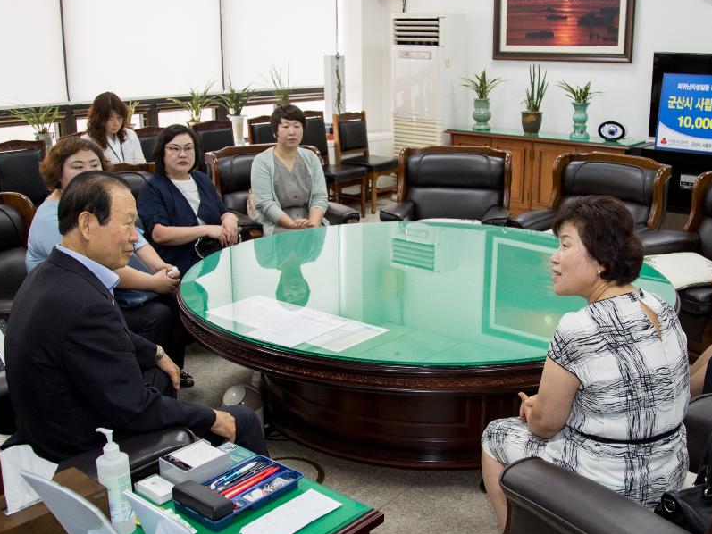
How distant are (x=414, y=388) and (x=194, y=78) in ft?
18.4

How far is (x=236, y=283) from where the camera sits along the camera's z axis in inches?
125

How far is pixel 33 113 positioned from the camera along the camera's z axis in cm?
609

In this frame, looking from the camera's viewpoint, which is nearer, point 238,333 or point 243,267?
point 238,333

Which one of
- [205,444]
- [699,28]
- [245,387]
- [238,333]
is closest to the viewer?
[205,444]

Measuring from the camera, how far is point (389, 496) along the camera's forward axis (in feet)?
8.91

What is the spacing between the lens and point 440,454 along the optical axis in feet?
9.01

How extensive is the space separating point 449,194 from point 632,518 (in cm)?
344

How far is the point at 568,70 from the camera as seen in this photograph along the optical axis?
7059mm

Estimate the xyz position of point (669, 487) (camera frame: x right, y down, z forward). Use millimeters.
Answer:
(766, 539, 1825)

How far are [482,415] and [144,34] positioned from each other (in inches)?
213

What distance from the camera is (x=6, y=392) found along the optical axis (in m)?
2.29

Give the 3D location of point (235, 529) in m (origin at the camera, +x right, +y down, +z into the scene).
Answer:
(-0.24, 0.52, 1.56)

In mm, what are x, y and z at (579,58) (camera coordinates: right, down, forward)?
(2048, -1914, 6919)

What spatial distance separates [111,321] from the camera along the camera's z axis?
1.90m

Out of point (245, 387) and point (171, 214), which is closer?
point (245, 387)

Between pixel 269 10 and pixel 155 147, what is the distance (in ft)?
14.7

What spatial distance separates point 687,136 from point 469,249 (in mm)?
3316

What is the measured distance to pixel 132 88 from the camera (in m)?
6.88

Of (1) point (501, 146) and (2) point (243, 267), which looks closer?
(2) point (243, 267)

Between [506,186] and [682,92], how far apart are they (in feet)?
7.49

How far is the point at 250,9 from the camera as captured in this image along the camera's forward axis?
7.68m

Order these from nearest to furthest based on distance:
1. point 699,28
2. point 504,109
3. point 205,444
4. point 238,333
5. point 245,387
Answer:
point 205,444 < point 238,333 < point 245,387 < point 699,28 < point 504,109
